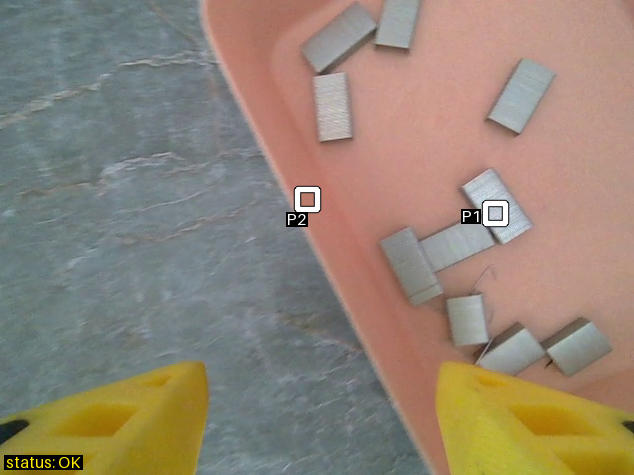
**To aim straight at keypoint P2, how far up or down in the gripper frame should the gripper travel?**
3.0 centimetres up

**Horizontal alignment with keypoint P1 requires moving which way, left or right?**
right

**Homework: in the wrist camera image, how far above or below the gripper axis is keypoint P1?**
2.0 centimetres up

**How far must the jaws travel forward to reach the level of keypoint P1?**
5.6 centimetres

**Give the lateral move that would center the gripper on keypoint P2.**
0.4 centimetres left

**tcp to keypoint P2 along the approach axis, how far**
4.3 centimetres

